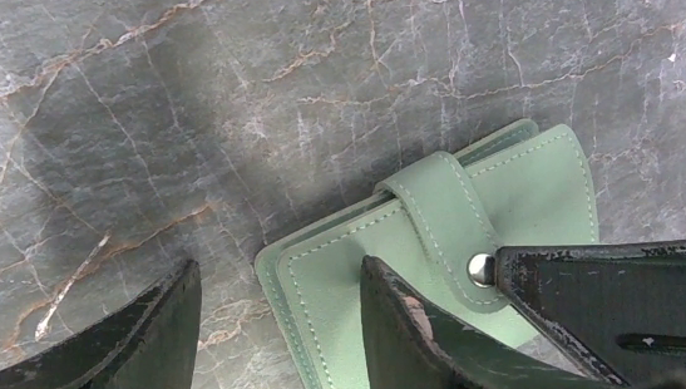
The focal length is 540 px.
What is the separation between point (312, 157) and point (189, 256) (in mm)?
45

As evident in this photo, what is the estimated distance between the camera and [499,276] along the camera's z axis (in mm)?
155

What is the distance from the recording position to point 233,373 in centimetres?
16.3

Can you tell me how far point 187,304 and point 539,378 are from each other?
0.081 metres

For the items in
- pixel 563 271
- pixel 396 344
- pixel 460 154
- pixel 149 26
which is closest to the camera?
pixel 396 344

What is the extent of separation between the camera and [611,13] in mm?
192

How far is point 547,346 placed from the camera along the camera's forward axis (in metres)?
0.224

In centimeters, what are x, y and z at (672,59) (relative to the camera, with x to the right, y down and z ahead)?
(11.9, -4.9, 21.2)

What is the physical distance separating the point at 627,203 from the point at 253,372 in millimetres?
158

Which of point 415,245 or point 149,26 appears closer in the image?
point 149,26

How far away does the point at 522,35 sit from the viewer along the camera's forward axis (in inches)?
7.00

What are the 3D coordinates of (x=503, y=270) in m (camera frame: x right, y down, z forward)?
(0.044, 0.021, 0.155)

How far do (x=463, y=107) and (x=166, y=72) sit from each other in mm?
92

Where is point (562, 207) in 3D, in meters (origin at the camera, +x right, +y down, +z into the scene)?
(0.068, 0.004, 0.178)

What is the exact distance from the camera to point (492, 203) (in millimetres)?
167

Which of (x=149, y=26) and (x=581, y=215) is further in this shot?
(x=581, y=215)

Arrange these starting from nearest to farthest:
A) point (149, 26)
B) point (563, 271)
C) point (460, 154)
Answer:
point (149, 26) → point (563, 271) → point (460, 154)

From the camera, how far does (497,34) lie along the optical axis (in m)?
0.173

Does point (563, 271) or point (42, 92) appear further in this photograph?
point (563, 271)

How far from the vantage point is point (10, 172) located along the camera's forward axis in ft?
0.395

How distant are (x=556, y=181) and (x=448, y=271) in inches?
1.84

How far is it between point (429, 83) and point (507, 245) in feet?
0.179

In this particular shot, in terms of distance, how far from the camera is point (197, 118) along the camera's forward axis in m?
0.138
